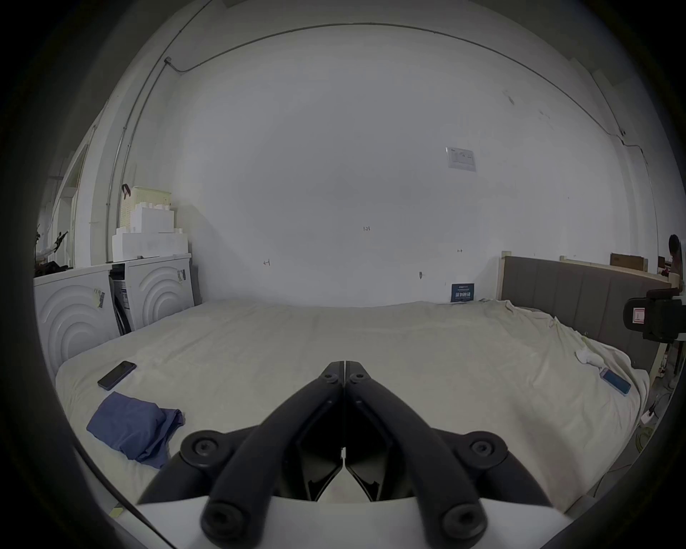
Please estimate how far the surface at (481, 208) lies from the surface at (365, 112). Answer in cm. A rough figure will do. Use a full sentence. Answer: The distance of the surface at (481, 208) from the surface at (365, 112) is about 103 cm.
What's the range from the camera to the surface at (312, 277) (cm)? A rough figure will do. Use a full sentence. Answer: The distance from the camera to the surface at (312, 277) is 127 cm.
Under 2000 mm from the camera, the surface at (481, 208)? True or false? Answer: True
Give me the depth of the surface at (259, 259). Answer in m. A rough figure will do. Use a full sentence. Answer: Relative to the camera, the surface at (259, 259) sits at a depth of 1.28 m.
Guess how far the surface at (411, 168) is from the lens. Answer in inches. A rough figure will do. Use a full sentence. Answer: The surface at (411, 168) is at a depth of 45 in.
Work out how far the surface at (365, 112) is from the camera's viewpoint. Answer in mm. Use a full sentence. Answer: The range from the camera to the surface at (365, 112) is 1087 mm.
